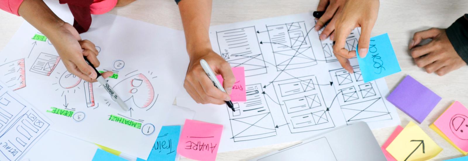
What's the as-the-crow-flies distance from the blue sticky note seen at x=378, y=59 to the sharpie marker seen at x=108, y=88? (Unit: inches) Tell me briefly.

Straight line: 20.9 inches.

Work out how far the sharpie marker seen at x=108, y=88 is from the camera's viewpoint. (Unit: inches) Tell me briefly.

Roughly 25.1 inches.

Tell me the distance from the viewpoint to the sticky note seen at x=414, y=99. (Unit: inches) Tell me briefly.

Roughly 25.6 inches.

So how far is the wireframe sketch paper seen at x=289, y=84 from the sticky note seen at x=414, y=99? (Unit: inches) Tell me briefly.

~9.5 inches

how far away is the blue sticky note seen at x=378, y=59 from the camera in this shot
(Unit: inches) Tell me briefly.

Looks like 26.4 inches.

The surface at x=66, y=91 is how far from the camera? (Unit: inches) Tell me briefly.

Close to 26.4 inches.

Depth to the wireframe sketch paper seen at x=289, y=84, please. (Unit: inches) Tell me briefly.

Roughly 26.2 inches.

